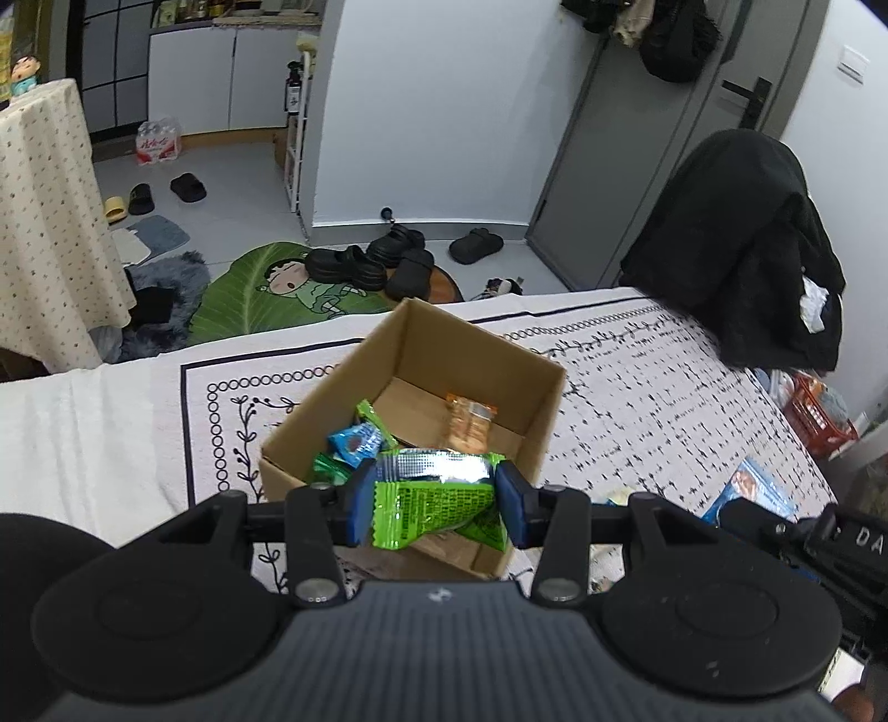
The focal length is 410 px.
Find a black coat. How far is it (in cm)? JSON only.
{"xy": [732, 234], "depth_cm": 47.1}
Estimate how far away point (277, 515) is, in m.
0.091
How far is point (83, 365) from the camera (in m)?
0.470
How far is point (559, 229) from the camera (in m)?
1.477
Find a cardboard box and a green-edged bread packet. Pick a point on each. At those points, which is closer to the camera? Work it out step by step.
Cardboard box: pixel (423, 354), depth: about 37.2 cm
Green-edged bread packet: pixel (427, 490), depth: about 12.9 cm
Compare the depths: 12.9 < 37.2
Closer to the camera: green-edged bread packet
